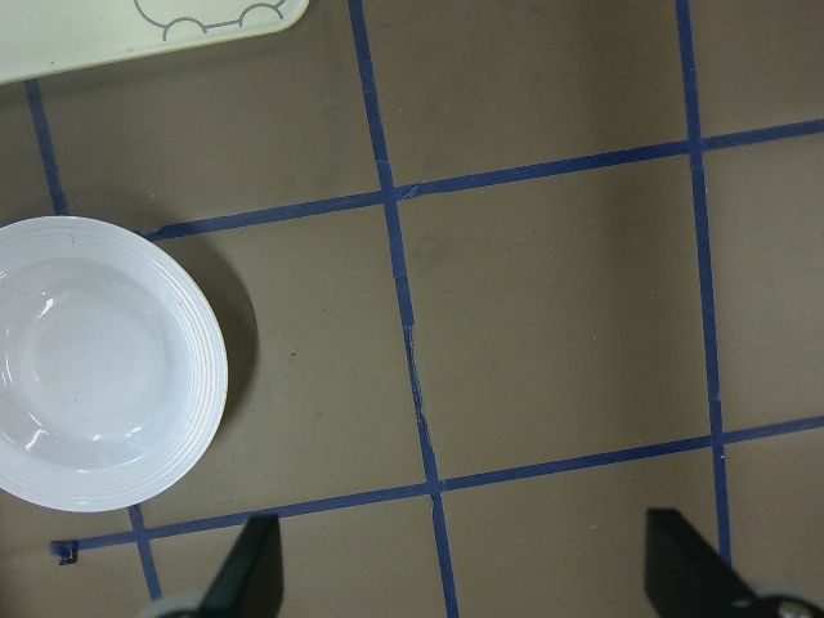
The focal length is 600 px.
Operator: How far off are the gripper fingertips from the plate seen at (112, 353)? Say it as you would aloud.
Robot: Forty centimetres.
